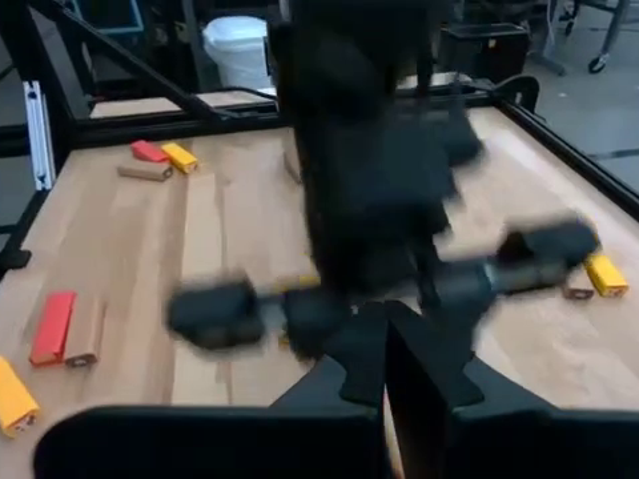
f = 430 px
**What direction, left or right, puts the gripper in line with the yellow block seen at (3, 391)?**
left

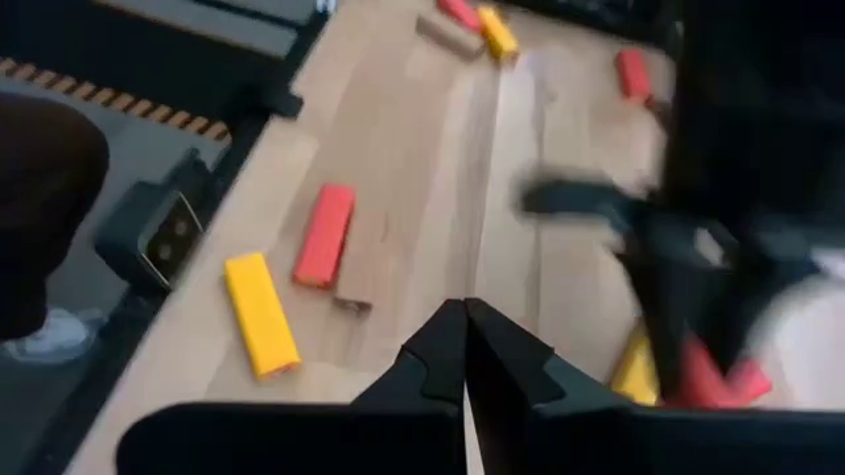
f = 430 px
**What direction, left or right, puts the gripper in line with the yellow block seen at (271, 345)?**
left

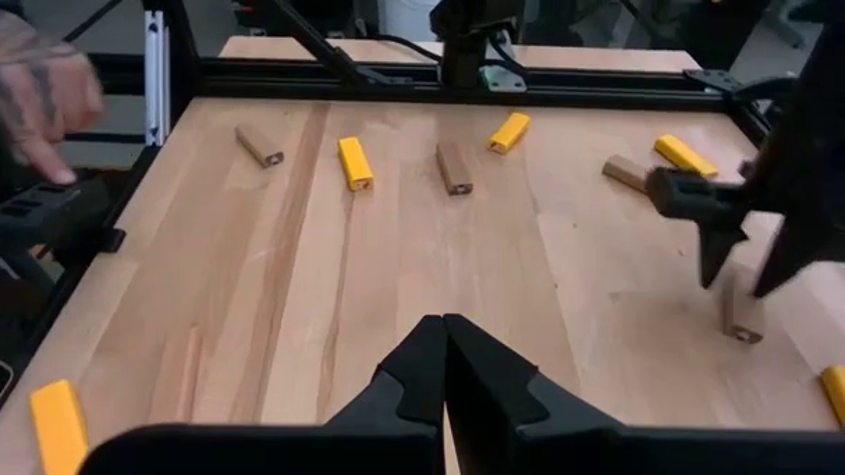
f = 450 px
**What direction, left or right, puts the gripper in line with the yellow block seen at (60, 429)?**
left

